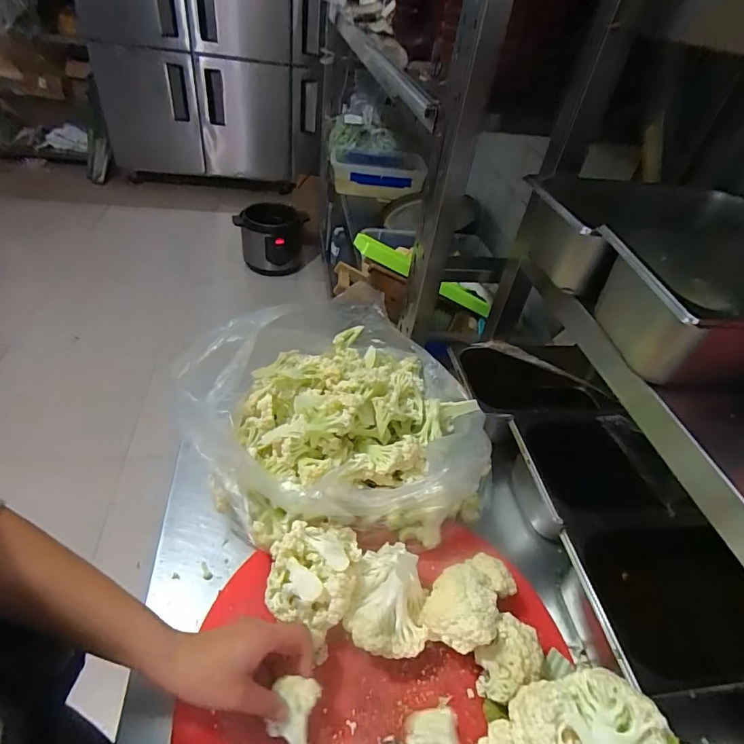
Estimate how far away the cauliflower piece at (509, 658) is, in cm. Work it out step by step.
Edges: (506, 612), (506, 704)
Physical size ~ 9.6 cm
Size in the image = 704 - 612 = 92 px
Focal length ~ 440 px
Depth = focal length * physical size / size in the image = 440 * 9.6 / 92 = 45.9 cm
